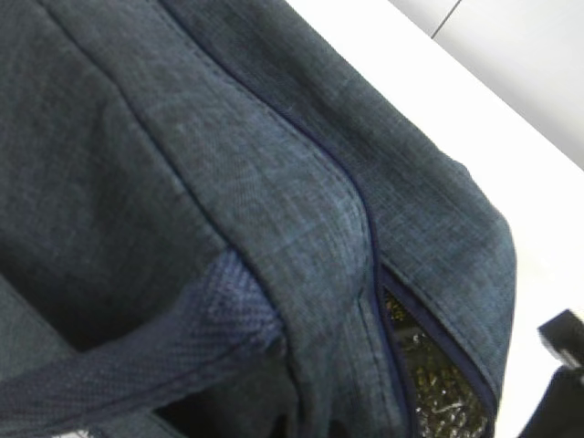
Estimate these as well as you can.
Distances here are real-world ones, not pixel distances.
I'm wondering how far the point at (453, 16) is from the point at (369, 27). 10.7 cm
How far does the point at (542, 106) sit from the point at (452, 36)? 11.3 cm
What depth does the camera see the point at (542, 106) at? 44.5 cm
I want to know how far the point at (369, 27) is from the camera. 39.5 cm
Let me know whether the point at (452, 36) is farther from the camera than 30 cm. (yes/no) yes
For this image, is the point at (518, 77) less than 27 cm away from the camera? (yes/no) no
